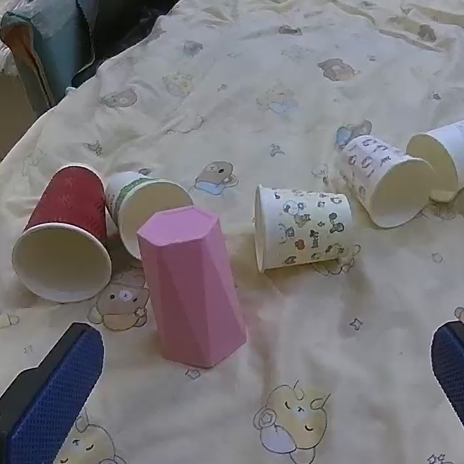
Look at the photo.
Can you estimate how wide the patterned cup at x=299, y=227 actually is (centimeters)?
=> roughly 7.5 cm
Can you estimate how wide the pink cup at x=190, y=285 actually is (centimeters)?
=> roughly 5.3 cm
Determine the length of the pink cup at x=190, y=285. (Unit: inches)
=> Somewhere around 4.3 in.
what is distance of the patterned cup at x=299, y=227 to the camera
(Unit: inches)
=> 11.6 in from the camera.
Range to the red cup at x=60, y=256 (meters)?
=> I'd estimate 0.296 m.
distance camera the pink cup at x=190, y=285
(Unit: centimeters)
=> The depth is 23.6 cm.
